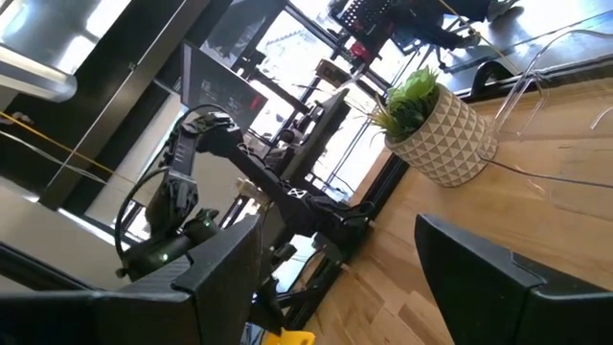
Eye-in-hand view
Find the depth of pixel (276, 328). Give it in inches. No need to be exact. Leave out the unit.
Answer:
17
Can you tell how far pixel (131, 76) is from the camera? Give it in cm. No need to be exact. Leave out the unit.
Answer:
297
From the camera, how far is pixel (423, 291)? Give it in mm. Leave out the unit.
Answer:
438
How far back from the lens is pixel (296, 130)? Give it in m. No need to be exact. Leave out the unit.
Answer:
1.37
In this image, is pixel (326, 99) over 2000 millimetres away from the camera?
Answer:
Nope
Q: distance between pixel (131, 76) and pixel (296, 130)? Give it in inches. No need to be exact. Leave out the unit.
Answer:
96
